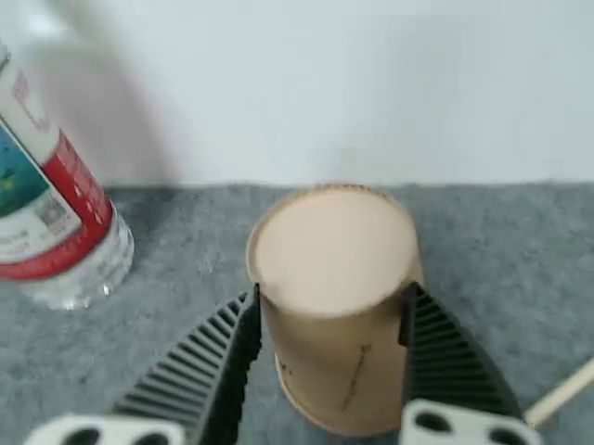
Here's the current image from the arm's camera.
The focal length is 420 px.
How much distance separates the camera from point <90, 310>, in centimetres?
I'd estimate 22.8 cm.

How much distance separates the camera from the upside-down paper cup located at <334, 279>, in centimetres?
I'd estimate 13.0 cm.

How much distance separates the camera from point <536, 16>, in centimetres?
I'd estimate 18.0 cm.

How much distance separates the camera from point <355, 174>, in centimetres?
I'd estimate 26.0 cm.

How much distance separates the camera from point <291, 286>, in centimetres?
I'd estimate 13.2 cm.

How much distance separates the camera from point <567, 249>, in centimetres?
I'd estimate 22.2 cm.

